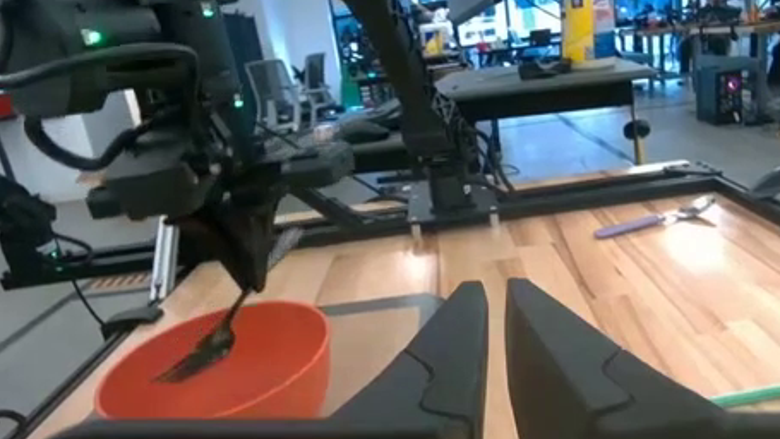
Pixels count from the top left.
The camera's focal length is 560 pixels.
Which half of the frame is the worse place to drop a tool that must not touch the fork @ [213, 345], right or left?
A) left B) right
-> A
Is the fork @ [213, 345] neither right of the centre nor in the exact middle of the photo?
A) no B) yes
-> B
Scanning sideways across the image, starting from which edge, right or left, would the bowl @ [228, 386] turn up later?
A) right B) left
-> A
